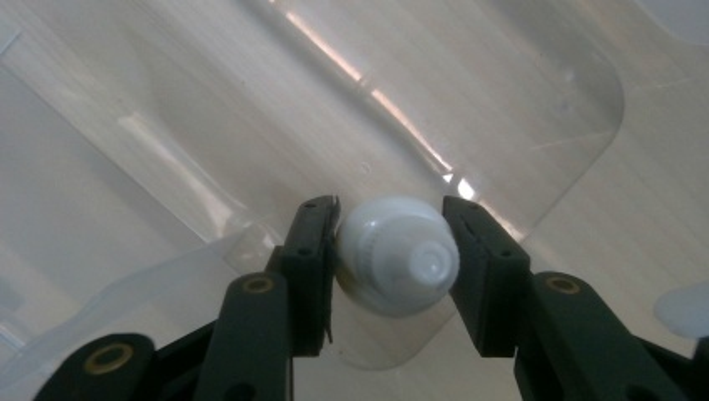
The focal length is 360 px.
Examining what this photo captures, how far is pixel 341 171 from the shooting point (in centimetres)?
15.6

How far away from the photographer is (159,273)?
155mm

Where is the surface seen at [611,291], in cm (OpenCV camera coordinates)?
(11.8, 4.1, 16.4)

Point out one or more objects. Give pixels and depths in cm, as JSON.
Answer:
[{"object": "round cap", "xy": [398, 254], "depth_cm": 7.3}]

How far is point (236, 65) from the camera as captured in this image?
5.93 inches

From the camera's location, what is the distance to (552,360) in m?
0.058

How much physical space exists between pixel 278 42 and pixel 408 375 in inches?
6.12

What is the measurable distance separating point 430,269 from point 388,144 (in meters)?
0.092

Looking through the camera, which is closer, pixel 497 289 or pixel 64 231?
pixel 497 289

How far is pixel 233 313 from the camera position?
0.062 metres

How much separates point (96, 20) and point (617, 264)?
0.813ft

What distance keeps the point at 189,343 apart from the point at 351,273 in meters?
0.035

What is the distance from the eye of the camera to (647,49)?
157 millimetres

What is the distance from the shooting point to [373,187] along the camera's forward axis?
157 millimetres

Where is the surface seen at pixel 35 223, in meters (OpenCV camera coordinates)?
(-0.133, 0.009, 0.151)

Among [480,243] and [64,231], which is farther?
[64,231]

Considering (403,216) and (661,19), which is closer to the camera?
(403,216)

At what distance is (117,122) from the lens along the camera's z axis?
150mm
